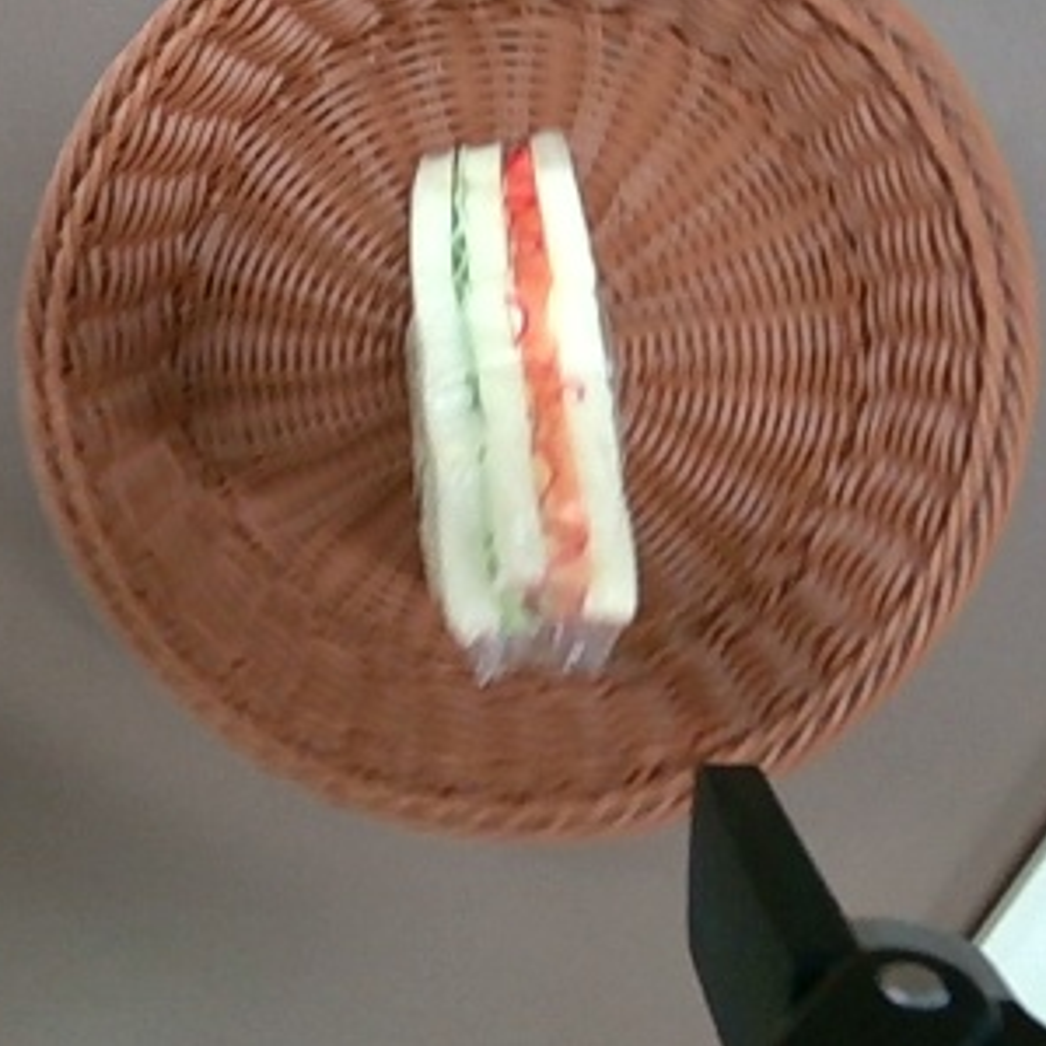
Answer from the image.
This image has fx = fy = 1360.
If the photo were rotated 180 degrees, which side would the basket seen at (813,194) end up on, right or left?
left
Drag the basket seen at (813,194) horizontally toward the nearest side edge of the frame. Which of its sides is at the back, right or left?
left
